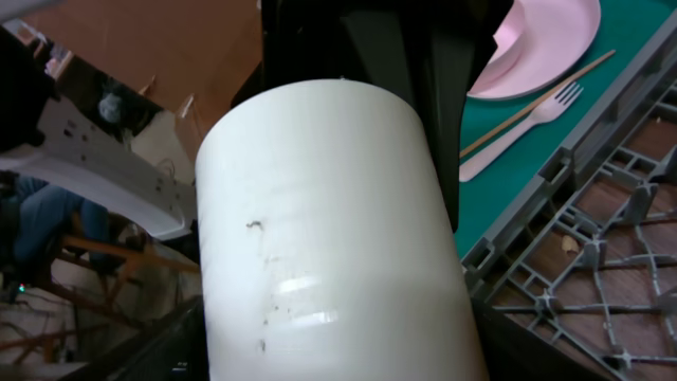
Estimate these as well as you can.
**From where the camera sits, does the spot at pixel (232,113) lie nearer than the spot at pixel (187,287)?
Options: No | Yes**
Yes

**What's the distance between the spot at pixel (572,57) and the spot at pixel (170,224)?
Options: 23.6 centimetres | 106.5 centimetres | 50.1 centimetres**
50.1 centimetres

**Please determine whether the spot at pixel (657,250) is closer to the camera than the spot at pixel (170,224).
Options: Yes | No**
Yes

